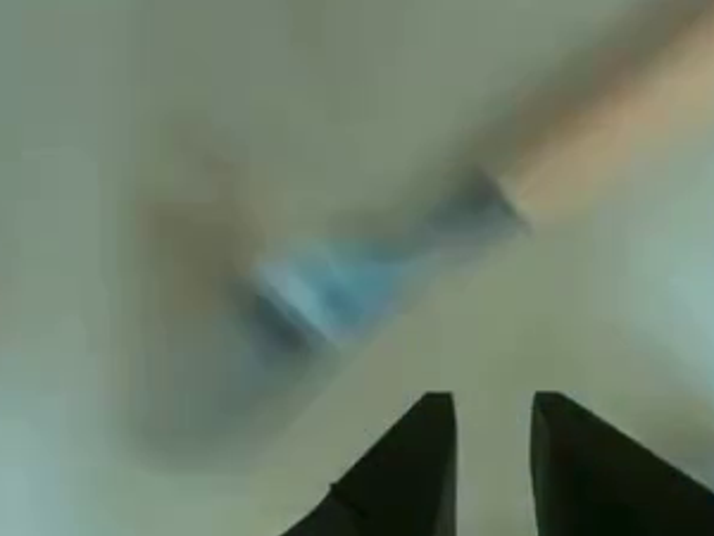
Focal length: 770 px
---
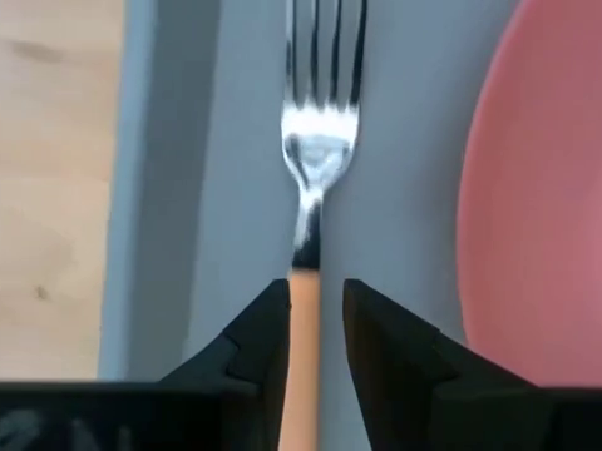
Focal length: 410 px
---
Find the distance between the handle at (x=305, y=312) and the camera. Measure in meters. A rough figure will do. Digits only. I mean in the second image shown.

0.13

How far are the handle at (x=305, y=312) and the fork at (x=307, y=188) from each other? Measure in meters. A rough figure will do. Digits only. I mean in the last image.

0.04

